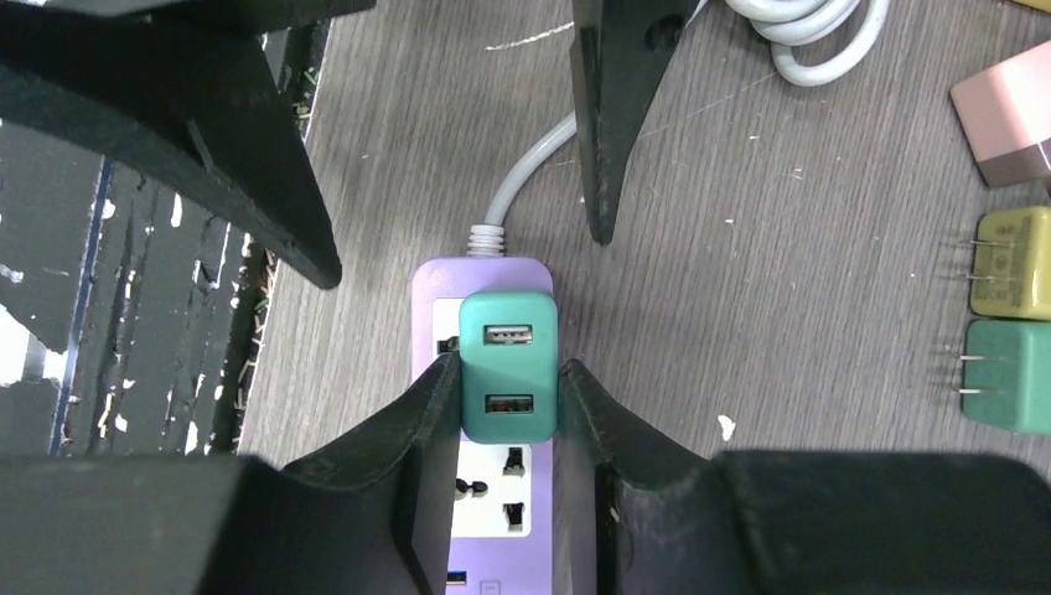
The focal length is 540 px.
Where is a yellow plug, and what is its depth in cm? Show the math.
Location: (1013, 244)
Edge pixels: (1010, 210), (1010, 316)
Apparent size = 316 - 210 = 106 px
Physical size: about 4.0 cm
Depth = focal length * physical size / apparent size = 540 * 4.0 / 106 = 20.4 cm
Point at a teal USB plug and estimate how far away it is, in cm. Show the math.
Location: (508, 319)
Edge pixels: (508, 293), (508, 443)
Apparent size = 443 - 293 = 150 px
Physical size: about 3.9 cm
Depth = focal length * physical size / apparent size = 540 * 3.9 / 150 = 14.0 cm
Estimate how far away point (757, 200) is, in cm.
21.4
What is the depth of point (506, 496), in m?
0.19
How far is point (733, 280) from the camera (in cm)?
21.5
